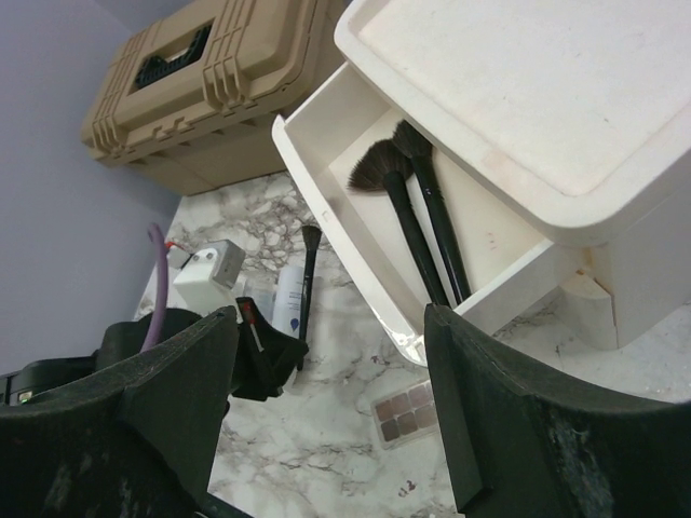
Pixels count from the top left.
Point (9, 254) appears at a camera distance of 66.6 cm.
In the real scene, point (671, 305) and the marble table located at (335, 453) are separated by 35.7 cm, point to point.
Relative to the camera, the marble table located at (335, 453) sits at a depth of 47.4 cm.
